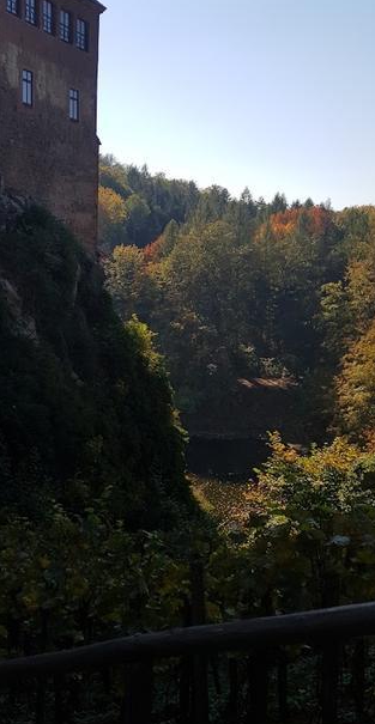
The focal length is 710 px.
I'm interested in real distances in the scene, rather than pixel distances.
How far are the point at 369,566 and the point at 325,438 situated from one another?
1676 inches

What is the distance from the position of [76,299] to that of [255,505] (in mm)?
11238

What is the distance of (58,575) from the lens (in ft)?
22.4

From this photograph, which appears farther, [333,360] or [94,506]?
[333,360]

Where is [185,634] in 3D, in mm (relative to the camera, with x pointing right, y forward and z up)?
(-8, 2401, -919)

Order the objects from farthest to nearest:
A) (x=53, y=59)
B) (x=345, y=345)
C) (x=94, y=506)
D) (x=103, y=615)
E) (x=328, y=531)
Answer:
(x=345, y=345) > (x=53, y=59) > (x=94, y=506) > (x=103, y=615) > (x=328, y=531)

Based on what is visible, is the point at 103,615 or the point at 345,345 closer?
the point at 103,615

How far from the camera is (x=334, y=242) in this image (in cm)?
7893

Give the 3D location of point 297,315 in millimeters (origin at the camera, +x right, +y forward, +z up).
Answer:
(10446, 67124, 4434)

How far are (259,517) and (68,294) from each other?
65.1 ft

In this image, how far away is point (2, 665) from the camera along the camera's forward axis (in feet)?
11.4

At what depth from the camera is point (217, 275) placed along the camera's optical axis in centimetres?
6310

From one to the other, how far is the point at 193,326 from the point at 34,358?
39.3m

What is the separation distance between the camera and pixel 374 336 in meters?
44.6

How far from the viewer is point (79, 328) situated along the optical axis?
24.5 meters

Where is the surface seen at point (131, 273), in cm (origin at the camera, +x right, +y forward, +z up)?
(-527, 6613, 830)

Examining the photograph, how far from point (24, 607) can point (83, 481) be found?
11.2m

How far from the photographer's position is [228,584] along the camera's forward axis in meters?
6.06

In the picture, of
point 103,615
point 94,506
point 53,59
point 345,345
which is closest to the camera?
point 103,615

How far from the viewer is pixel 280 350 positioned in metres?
65.0

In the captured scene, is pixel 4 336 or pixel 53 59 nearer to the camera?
pixel 4 336

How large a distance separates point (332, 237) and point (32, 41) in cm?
5799

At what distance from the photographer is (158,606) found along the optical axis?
20.2 feet
